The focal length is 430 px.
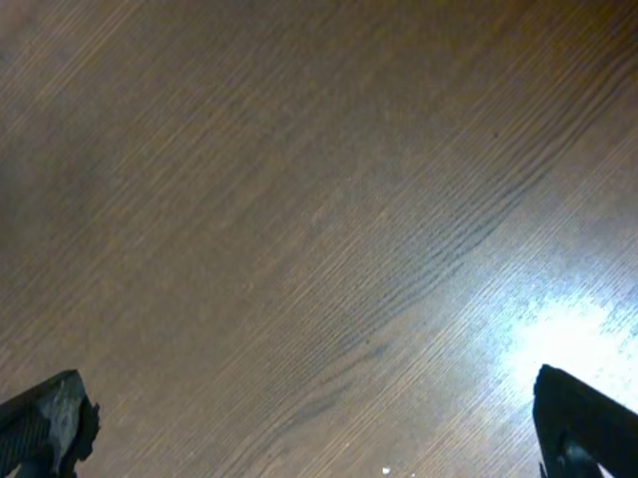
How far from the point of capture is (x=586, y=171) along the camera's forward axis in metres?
0.308

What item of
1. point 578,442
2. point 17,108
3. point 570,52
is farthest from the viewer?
point 570,52

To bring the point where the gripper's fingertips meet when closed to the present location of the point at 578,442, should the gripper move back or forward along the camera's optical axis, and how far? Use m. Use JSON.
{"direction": "back", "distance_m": 0.019}

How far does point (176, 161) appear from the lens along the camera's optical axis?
0.282 metres

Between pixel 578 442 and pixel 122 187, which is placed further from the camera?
pixel 122 187

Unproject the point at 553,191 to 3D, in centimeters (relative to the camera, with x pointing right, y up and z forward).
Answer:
(16.2, 3.3, 30.6)

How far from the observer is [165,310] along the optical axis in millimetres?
282

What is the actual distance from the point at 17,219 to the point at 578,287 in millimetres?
384

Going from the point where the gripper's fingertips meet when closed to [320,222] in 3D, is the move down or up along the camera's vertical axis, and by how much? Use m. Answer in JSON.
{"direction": "up", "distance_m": 0.046}

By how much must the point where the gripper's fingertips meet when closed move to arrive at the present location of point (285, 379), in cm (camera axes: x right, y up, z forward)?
(-1.7, -6.0, 19.5)

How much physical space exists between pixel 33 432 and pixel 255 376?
225 mm

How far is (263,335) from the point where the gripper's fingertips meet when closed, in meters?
0.198

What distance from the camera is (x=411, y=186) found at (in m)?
0.297

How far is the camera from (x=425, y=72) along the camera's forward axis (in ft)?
0.975

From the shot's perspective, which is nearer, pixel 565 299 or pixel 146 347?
pixel 146 347

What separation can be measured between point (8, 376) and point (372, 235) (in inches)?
10.25

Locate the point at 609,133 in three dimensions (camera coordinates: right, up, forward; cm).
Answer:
(20.2, 7.4, 31.0)

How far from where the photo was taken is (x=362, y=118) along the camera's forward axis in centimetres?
29.3

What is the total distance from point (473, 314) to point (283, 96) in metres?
0.197

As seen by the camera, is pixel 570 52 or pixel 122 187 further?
pixel 570 52

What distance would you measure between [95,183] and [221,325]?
12.6 cm

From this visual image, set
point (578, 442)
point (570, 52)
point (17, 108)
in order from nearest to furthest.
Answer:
point (578, 442) < point (17, 108) < point (570, 52)

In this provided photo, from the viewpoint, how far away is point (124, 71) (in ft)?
0.912

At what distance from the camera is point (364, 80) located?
0.293 metres

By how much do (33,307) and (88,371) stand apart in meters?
0.056

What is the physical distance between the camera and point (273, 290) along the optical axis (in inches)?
11.34

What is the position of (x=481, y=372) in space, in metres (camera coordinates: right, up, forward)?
(0.111, -0.092, 0.302)
